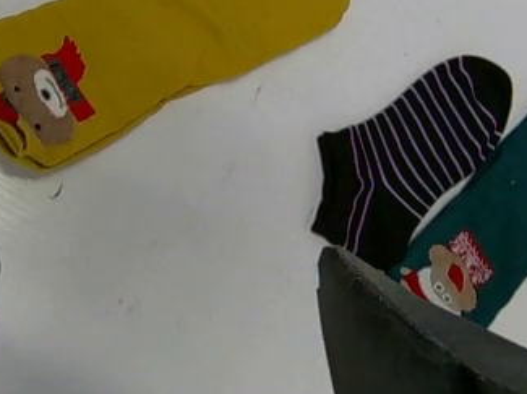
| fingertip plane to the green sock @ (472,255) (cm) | 17.0 |
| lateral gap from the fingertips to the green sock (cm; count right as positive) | 21.3 |
